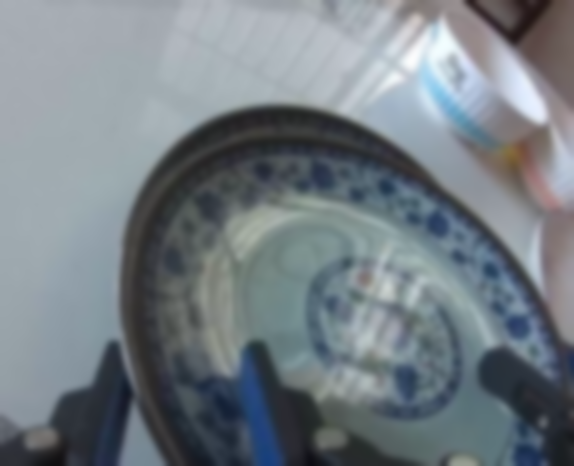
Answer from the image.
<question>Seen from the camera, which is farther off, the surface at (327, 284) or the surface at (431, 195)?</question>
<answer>It's the surface at (431, 195).</answer>
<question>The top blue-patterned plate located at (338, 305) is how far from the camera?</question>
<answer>0.170 m.</answer>
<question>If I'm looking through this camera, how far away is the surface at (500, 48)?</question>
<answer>Maybe 0.328 m.</answer>
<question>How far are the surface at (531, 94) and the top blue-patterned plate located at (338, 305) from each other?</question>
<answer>I get 0.277 m.</answer>
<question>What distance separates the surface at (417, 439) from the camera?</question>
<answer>The camera is 0.155 m from the surface at (417, 439).</answer>
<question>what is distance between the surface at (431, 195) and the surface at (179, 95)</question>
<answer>Roughly 0.133 m in a straight line.</answer>
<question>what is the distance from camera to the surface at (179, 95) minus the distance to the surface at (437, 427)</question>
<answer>0.047 m more distance.</answer>
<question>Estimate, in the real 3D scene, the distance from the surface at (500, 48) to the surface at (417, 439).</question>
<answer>0.319 m or so.</answer>
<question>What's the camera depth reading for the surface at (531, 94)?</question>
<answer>Close to 0.319 m.</answer>
